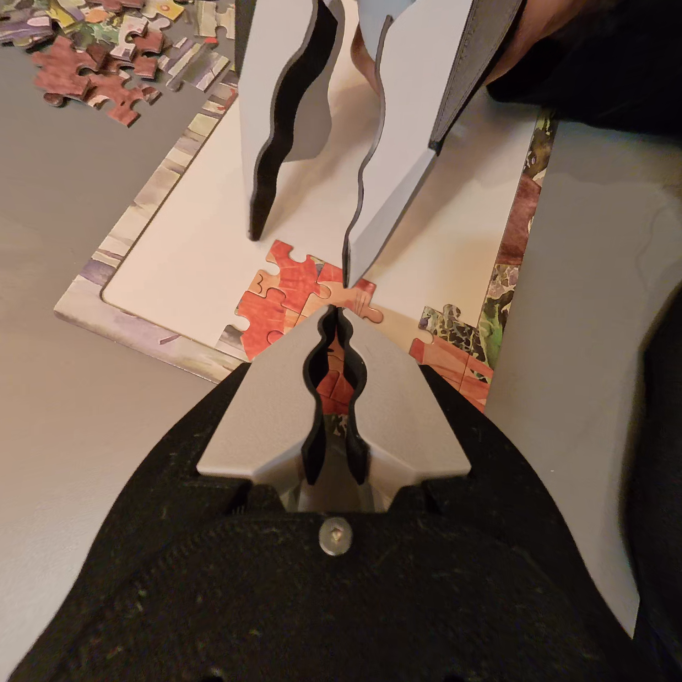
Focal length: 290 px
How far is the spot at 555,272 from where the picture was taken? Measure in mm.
Approximately 181 mm.
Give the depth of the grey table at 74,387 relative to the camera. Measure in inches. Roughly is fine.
Looks like 5 in.
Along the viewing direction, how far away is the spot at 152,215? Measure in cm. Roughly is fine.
The camera is 15 cm from the spot at 152,215.
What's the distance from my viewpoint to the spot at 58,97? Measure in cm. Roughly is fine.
Close to 16 cm.
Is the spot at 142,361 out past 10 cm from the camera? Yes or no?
Yes.
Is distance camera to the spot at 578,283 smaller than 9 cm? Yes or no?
No.
